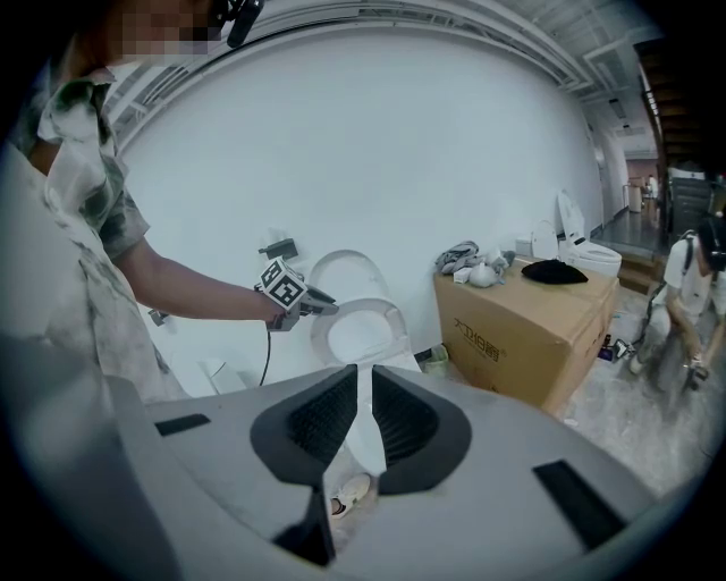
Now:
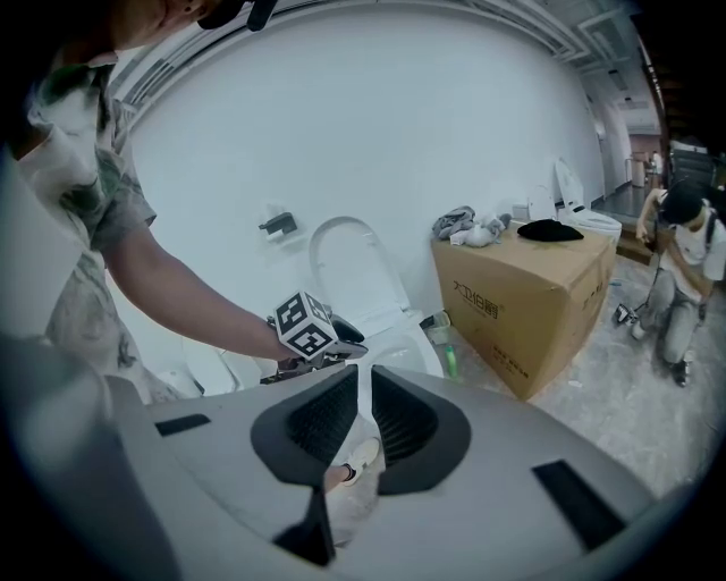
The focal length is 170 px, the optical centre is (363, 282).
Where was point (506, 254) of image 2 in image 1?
[510, 298]
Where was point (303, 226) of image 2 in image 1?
[304, 253]
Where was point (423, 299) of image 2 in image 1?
[422, 332]
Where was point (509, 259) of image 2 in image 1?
[514, 305]
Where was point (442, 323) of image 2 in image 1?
[440, 358]
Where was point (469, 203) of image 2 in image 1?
[472, 239]
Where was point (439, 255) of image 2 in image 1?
[441, 290]
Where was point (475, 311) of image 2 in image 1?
[475, 350]
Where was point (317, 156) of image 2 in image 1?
[323, 182]
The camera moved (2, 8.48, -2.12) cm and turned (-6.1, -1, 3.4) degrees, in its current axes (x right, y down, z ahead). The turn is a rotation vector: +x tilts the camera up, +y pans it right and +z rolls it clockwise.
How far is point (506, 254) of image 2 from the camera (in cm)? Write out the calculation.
Same point in image 1: (510, 298)
Lens distortion: too large to triangulate
Depth by eye ≈ 57.7 cm
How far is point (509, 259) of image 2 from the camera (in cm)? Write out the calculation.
Same point in image 1: (514, 305)
Lens distortion: too large to triangulate
Depth by eye ≈ 53.5 cm
